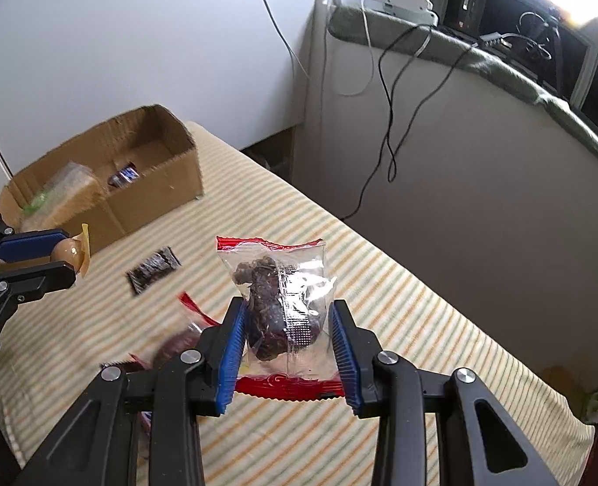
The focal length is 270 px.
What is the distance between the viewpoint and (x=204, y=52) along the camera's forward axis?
1.115ft

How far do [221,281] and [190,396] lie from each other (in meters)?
0.17

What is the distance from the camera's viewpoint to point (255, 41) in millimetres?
392

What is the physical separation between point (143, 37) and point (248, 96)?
0.26m

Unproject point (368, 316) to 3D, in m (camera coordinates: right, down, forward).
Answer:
(0.058, 0.062, 0.215)

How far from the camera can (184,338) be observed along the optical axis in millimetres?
165

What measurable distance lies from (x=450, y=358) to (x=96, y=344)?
0.30 m

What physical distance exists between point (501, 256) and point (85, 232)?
24.36 inches

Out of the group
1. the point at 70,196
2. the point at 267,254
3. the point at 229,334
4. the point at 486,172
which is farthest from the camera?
the point at 486,172

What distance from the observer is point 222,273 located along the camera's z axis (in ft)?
0.75

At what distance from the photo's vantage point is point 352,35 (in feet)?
1.32

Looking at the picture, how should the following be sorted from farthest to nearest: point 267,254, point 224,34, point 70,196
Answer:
point 224,34 > point 70,196 > point 267,254

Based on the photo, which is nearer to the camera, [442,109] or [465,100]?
[465,100]

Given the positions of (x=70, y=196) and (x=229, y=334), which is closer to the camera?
(x=229, y=334)

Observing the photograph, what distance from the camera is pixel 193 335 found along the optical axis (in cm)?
16.8

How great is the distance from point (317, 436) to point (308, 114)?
25.36 inches

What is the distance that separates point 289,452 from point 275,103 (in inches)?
23.82

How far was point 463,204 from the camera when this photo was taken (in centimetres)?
44.9

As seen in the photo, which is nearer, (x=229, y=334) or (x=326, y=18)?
(x=229, y=334)

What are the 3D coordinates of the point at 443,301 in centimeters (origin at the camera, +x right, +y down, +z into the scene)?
(14.0, 5.6, 22.9)

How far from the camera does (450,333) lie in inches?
8.20

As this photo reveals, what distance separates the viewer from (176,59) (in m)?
0.31

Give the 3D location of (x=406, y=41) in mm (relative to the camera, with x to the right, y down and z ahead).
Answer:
(193, -348, 345)
